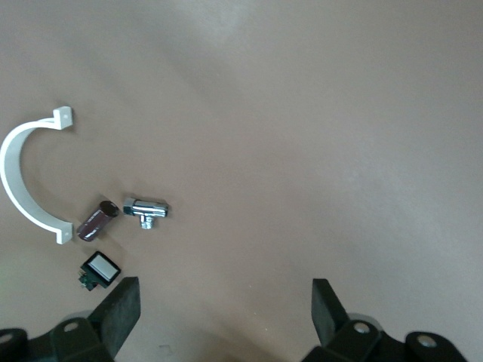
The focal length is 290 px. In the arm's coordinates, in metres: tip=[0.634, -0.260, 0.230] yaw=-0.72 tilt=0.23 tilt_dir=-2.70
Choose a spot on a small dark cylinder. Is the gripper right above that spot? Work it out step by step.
Small dark cylinder: at (96, 219)
Spot straight below the gripper: (252, 178)
Gap right in the image: about -0.216 m
Gap up in the image: about -0.054 m
Image right, in the arm's axes = (cos(yaw), sin(yaw)) = (cos(-0.72), sin(-0.72)) = (0.752, -0.659)
Image up, in the arm's axes = (-sin(yaw), cos(yaw)) = (0.659, 0.752)
Move = gap right * image right + gap up * image up = -0.216 * (0.752, -0.659) + (-0.054) * (0.659, 0.752) = (-0.198, 0.102) m
Target = tip + move = (0.634, -0.260) + (-0.198, 0.102) = (0.436, -0.158) m
Length of the move = sqrt((-0.198)^2 + 0.102^2) = 0.223 m
Lined up (within 0.02 m)? 0.223 >= 0.02, so no
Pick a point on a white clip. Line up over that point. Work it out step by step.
White clip: at (12, 167)
Spot straight below the gripper: (252, 178)
Gap right in the image: about -0.338 m
Gap up in the image: about 0.016 m
Image right, in the arm's axes = (cos(yaw), sin(yaw)) = (cos(-0.72), sin(-0.72)) = (0.752, -0.659)
Image up, in the arm's axes = (-sin(yaw), cos(yaw)) = (0.659, 0.752)
Move = gap right * image right + gap up * image up = -0.338 * (0.752, -0.659) + 0.016 * (0.659, 0.752) = (-0.244, 0.235) m
Target = tip + move = (0.634, -0.260) + (-0.244, 0.235) = (0.390, -0.025) m
Length of the move = sqrt((-0.244)^2 + 0.235^2) = 0.339 m
Already lined up (within 0.02 m)? 0.339 >= 0.02, so no
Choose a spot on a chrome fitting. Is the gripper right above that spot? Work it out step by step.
Chrome fitting: at (147, 208)
Spot straight below the gripper: (252, 178)
Gap right in the image: about -0.143 m
Gap up in the image: about -0.039 m
Image right, in the arm's axes = (cos(yaw), sin(yaw)) = (cos(-0.72), sin(-0.72)) = (0.752, -0.659)
Image up, in the arm's axes = (-sin(yaw), cos(yaw)) = (0.659, 0.752)
Move = gap right * image right + gap up * image up = -0.143 * (0.752, -0.659) + (-0.039) * (0.659, 0.752) = (-0.133, 0.065) m
Target = tip + move = (0.634, -0.260) + (-0.133, 0.065) = (0.501, -0.195) m
Length of the move = sqrt((-0.133)^2 + 0.065^2) = 0.148 m
Lined up (within 0.02 m)? 0.148 >= 0.02, so no
